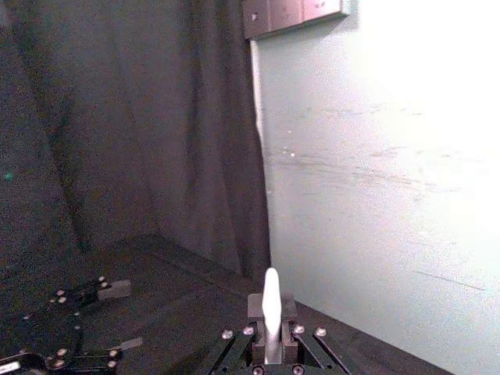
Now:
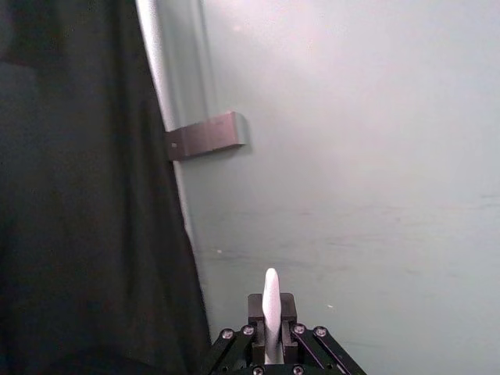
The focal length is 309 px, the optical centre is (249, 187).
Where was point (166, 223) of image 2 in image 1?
[235, 116]
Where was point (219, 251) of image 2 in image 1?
[292, 154]
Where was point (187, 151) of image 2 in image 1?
[270, 24]
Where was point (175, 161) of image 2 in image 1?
[252, 40]
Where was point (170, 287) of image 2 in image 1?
[234, 187]
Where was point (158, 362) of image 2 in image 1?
[215, 260]
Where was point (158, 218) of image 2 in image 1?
[227, 108]
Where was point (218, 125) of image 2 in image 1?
out of view
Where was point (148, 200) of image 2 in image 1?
[217, 85]
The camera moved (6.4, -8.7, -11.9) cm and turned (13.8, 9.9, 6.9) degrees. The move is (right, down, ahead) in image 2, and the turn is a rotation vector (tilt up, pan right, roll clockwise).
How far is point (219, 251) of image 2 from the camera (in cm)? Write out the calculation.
In image 1: (292, 154)
Lens distortion: small
With the camera's turn undone = (292, 154) rotated by (-13.8, -9.9, -6.9) degrees = (238, 227)
Parallax in y = 227 - 251 = -24 px
Pixels from centre = 227 - 187 = 40 px
Depth = (focal length × move down - pixels from centre × move ahead) / parallax = (309 × (-8.7) - 40 × (-11.9)) / (-24) = (-2688.3 - (-476)) / (-24) = -2212.3 / (-24) = 92.2 cm
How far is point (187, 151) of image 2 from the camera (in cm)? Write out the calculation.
In image 1: (270, 24)
Lens distortion: small
With the camera's turn undone = (270, 24) rotated by (-13.8, -9.9, -6.9) degrees = (203, 111)
Parallax in y = 111 - 151 = -40 px
Pixels from centre = 111 - 187 = -76 px
Depth = (focal length × move down - pixels from centre × move ahead) / parallax = (309 × (-8.7) - (-76) × (-11.9)) / (-40) = (-2688.3 - 904.4) / (-40) = -3592.7 / (-40) = 89.8 cm
